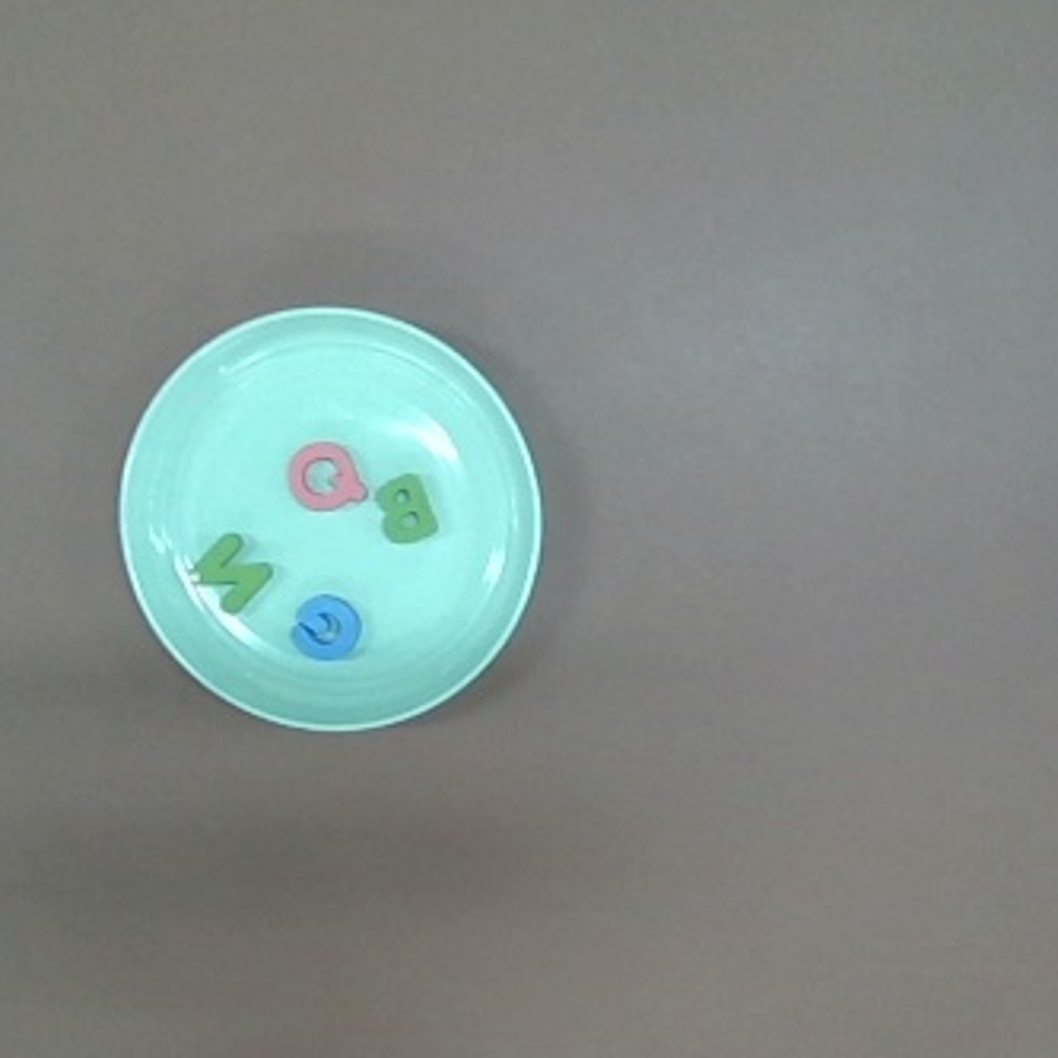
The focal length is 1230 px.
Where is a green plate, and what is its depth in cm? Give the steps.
Location: (332, 494)
Opposite edges: (332, 309), (332, 729)
Span in the image = 729 - 309 = 420 px
True span ≈ 19.7 cm
Distance from the camera = focal length × true span / span in the image = 1230 × 19.7 / 420 = 57.7 cm
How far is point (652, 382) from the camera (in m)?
0.591
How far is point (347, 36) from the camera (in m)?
0.566
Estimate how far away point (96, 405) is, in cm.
59.4
